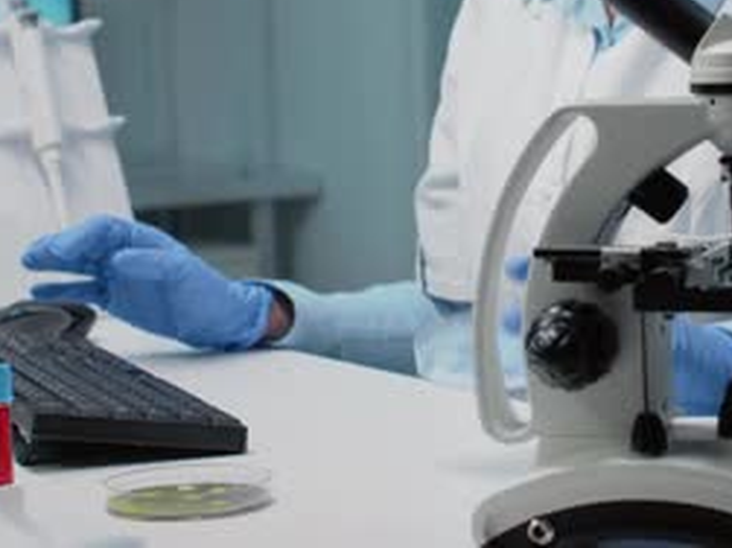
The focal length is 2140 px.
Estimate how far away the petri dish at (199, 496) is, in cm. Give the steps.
Endpoints: (104, 498), (270, 487)
Physical span ~ 9.2 cm
Apparent span = sqrt((270 - 104)**2 + (498 - 487)**2) = 166 px
Distance from the camera = focal length * physical span / apparent span = 2140 * 9.2 / 166 = 118.6 cm
